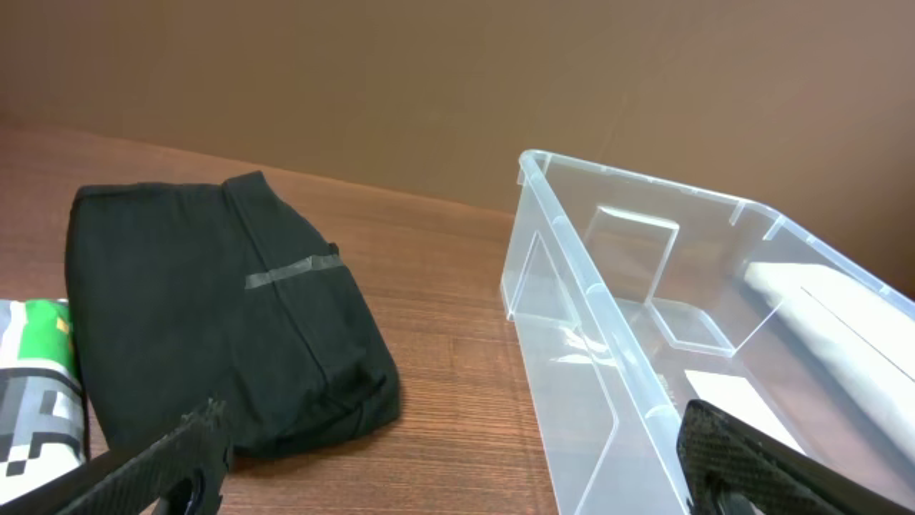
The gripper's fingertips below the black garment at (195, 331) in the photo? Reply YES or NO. YES
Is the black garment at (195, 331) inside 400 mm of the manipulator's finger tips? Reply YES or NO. YES
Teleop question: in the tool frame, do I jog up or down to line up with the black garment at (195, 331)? down
